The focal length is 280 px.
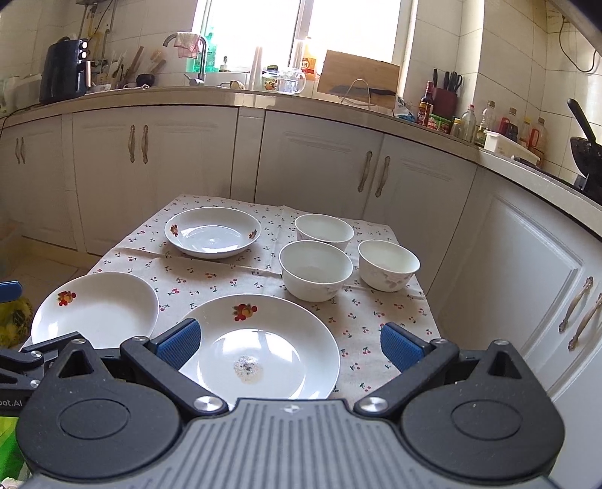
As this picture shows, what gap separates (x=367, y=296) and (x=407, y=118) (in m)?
1.036

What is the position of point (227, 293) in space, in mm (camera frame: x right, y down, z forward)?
(-93, 51, 400)

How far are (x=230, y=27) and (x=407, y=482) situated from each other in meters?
1.672

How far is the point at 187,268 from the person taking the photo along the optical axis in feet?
1.430

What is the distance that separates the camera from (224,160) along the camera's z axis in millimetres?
889

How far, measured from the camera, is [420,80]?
106.7cm

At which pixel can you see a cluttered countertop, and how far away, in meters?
(301,100), 0.730 meters

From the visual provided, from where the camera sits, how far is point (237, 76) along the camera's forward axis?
1159 millimetres

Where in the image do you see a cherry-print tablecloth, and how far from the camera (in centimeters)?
(226, 278), 43.0 centimeters

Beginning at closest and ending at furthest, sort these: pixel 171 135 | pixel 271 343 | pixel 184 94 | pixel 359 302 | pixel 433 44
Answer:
pixel 271 343, pixel 359 302, pixel 184 94, pixel 171 135, pixel 433 44

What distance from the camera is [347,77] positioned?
1.057 m

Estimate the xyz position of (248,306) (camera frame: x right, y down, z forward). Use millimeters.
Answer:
(-55, 61, 350)

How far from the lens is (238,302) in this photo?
13.68 inches

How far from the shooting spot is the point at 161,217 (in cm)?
57.7

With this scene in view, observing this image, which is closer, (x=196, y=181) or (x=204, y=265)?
(x=204, y=265)

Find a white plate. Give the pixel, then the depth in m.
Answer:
[263,346], 0.317 m

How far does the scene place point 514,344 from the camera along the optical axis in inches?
21.20

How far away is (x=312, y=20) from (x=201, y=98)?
34.66 inches

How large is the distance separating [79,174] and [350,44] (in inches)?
56.44

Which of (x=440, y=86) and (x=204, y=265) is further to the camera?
(x=440, y=86)
